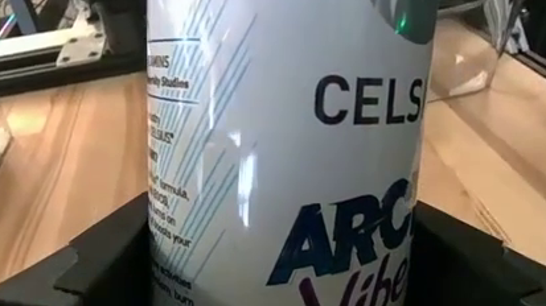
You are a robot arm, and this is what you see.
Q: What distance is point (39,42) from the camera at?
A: 54.7 centimetres.
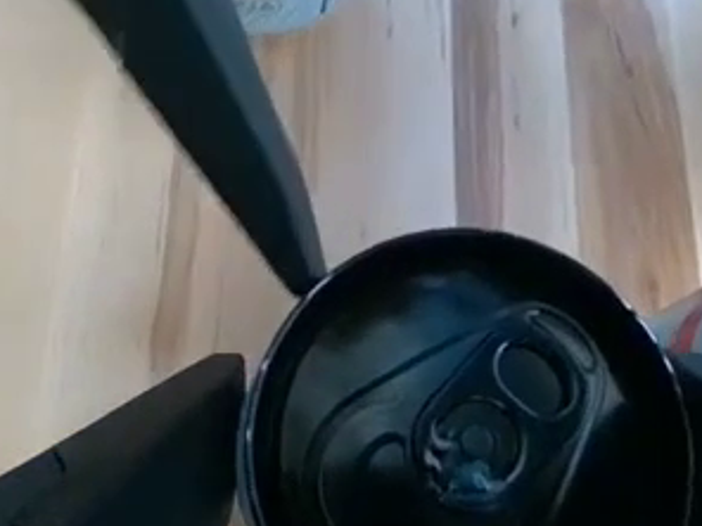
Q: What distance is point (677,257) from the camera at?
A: 25.6 centimetres.
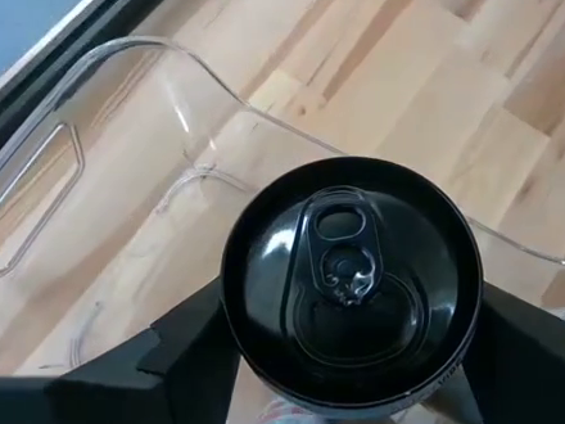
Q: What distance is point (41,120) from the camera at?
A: 27.5 centimetres.
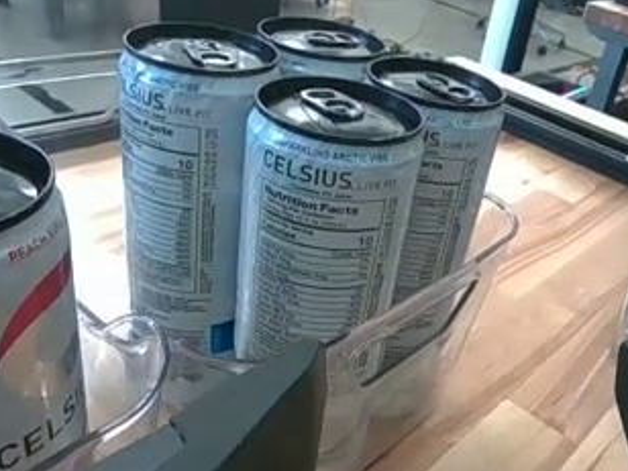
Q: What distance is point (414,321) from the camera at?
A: 24.2 centimetres.
